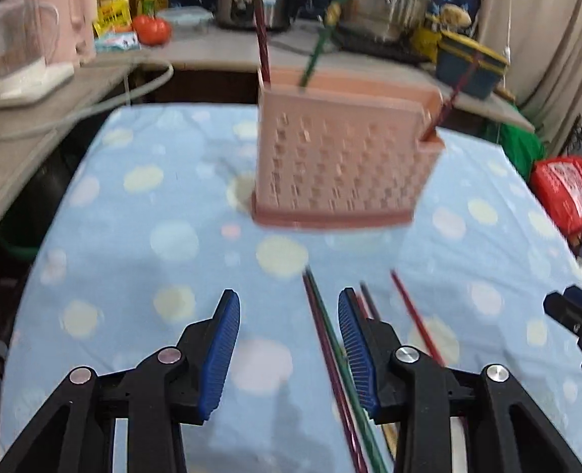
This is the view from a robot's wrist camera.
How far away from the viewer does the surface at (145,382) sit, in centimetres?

6.5 centimeters

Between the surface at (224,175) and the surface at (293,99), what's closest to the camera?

the surface at (293,99)

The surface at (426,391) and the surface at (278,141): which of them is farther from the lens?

the surface at (278,141)

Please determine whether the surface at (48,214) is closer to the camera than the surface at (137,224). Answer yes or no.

no

